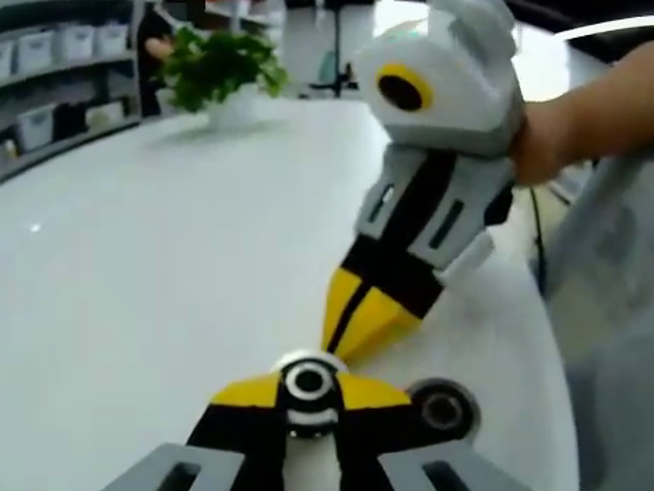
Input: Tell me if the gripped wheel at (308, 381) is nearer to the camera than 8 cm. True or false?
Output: false
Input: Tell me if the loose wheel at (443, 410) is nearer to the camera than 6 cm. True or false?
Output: false
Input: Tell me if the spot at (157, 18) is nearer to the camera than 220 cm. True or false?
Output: true
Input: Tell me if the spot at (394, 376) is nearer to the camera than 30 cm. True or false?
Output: true
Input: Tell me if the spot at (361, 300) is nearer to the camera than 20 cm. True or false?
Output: true
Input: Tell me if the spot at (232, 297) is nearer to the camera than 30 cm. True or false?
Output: true
